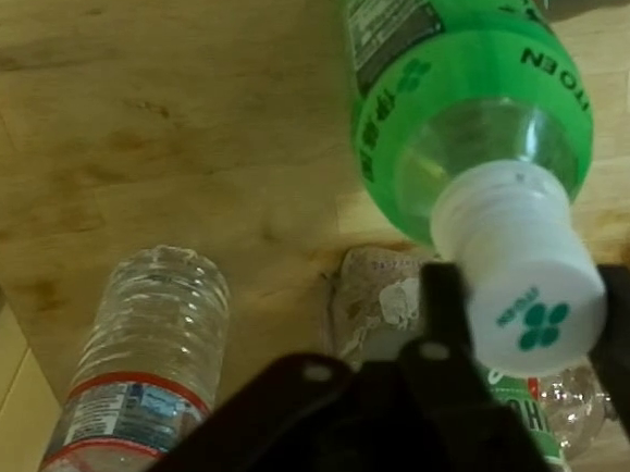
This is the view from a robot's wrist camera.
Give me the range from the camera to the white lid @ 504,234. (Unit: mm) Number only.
159

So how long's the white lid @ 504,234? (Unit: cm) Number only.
4.7

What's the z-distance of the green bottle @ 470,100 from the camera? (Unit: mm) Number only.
188

